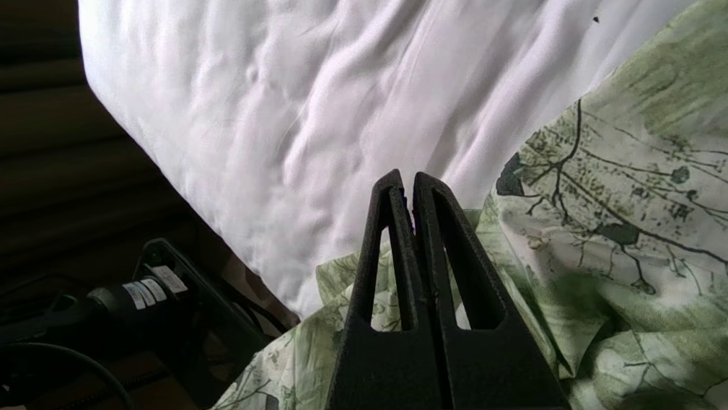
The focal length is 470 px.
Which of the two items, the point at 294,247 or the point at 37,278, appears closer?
the point at 294,247

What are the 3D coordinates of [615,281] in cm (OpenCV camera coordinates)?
(12.2, 3.7, 22.0)

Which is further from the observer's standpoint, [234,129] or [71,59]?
[71,59]

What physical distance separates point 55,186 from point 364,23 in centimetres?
119.9

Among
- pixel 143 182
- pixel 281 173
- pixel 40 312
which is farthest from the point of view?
pixel 143 182

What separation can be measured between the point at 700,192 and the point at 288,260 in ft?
1.066

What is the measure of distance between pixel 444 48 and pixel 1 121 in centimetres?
118.4

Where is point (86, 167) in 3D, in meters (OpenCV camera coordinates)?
(-0.736, -0.101, 1.237)

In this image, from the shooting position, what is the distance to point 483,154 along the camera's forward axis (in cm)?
26.7

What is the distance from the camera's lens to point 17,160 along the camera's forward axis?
113.3 centimetres

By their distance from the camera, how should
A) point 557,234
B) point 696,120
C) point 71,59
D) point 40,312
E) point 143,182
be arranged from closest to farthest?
point 696,120 → point 557,234 → point 40,312 → point 71,59 → point 143,182

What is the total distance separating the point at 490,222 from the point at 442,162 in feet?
0.198

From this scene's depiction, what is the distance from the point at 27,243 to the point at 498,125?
4.542ft

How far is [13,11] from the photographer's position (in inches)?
42.72

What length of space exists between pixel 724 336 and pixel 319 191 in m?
0.272

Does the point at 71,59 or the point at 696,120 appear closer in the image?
the point at 696,120

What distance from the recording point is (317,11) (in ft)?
1.064

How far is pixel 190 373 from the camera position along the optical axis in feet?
1.957

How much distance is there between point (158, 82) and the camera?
18.76 inches

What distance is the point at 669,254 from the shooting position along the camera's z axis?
20.6cm

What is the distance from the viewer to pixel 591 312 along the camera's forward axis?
224 mm

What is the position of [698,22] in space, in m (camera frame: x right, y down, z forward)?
(0.134, -0.073, 0.179)

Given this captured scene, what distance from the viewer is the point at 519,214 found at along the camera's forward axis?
0.230m
